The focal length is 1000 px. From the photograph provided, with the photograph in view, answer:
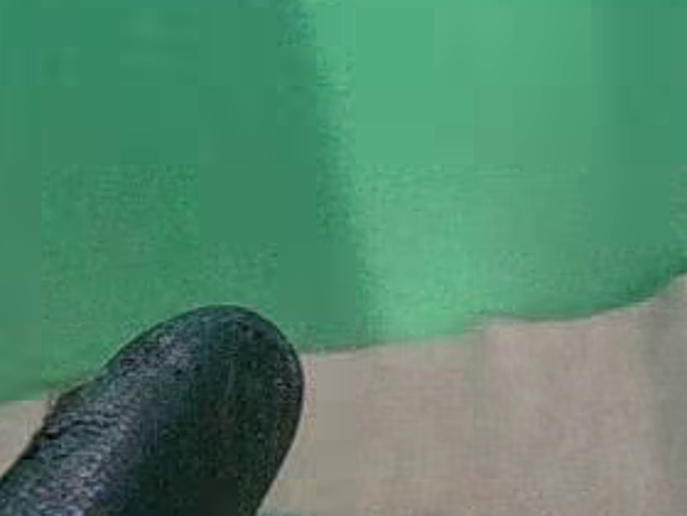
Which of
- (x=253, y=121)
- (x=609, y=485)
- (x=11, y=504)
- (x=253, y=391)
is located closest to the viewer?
(x=11, y=504)

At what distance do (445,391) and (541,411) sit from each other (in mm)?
31

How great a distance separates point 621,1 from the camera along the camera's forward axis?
0.891ft

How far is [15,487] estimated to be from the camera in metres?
0.071

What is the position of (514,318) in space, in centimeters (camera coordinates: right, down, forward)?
(5.4, 1.9, 31.8)

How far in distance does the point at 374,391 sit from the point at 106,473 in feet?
0.770

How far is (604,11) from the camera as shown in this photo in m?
0.273

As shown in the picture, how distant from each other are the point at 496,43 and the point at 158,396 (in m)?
0.219

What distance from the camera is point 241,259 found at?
0.314 meters

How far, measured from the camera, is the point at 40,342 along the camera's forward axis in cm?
32.8

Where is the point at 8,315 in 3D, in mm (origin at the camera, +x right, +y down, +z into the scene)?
(-99, 18, 324)

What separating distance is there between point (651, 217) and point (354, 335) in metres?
0.101

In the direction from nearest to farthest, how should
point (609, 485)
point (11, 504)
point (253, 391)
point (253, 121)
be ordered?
point (11, 504)
point (253, 391)
point (609, 485)
point (253, 121)

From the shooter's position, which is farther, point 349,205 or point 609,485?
point 349,205

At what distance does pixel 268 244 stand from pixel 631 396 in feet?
0.384

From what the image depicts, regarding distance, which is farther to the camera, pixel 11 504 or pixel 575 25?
pixel 575 25

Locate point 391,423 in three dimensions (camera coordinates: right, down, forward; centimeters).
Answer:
(1.4, 4.8, 28.9)

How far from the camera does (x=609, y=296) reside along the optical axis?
31.4 centimetres

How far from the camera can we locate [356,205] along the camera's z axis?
0.997 feet

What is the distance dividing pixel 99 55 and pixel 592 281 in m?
0.158

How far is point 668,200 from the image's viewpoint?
11.78 inches

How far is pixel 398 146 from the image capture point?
29.4 cm

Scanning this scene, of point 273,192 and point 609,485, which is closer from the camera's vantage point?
point 609,485
